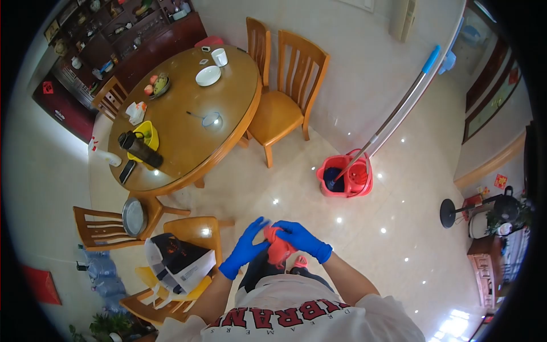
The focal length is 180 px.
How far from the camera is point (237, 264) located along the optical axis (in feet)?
1.344

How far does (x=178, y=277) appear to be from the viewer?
23.85 inches

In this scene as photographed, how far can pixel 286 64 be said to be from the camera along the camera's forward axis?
1.101 metres

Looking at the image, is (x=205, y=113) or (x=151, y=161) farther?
(x=205, y=113)

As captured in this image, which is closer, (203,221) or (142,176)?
(142,176)

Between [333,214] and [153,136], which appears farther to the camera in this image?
[333,214]

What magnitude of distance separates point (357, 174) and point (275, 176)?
67.2 cm

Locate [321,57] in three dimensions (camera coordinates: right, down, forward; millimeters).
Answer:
(271, -574, 759)

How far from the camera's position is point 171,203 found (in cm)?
155.1

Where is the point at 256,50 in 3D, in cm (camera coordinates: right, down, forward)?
(-11.3, -96.9, 122.9)

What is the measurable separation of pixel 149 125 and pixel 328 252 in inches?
38.83

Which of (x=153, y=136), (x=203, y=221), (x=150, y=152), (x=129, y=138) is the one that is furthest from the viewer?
(x=203, y=221)

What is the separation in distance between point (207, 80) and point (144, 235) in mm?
1174

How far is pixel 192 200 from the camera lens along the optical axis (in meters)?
1.532

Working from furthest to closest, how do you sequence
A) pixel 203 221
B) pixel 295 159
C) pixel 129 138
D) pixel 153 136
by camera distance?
1. pixel 295 159
2. pixel 203 221
3. pixel 153 136
4. pixel 129 138

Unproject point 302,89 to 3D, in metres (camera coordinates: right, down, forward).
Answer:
(0.221, -0.529, 1.105)

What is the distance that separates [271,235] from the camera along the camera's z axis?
416 mm

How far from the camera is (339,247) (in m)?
1.276

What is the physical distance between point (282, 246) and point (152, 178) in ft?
2.396

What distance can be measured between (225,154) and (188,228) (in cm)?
56.7

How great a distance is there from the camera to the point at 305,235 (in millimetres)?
412

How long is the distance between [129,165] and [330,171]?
1.399 m

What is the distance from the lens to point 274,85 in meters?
1.460
